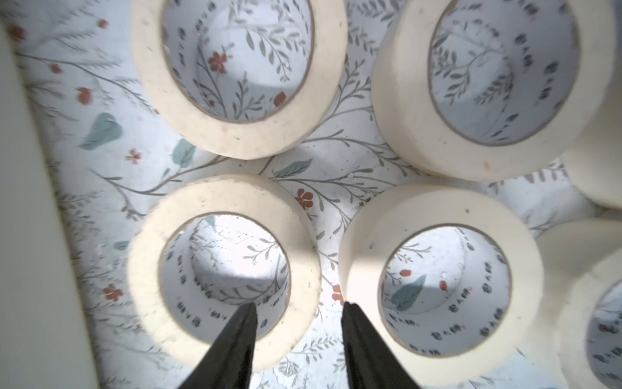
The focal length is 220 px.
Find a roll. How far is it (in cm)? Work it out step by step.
Pixel: (247, 197)
Edge pixels: (127, 265), (320, 277)
Size in pixels = sqrt((320 - 127)^2 + (277 - 265)^2) = 193 px
Physical size ≈ 11.5 cm
Depth = focal length * physical size / size in pixels = 220 * 11.5 / 193 = 13.1 cm
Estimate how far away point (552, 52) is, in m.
0.125
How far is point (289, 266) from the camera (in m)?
0.131
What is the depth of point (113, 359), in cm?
17.8
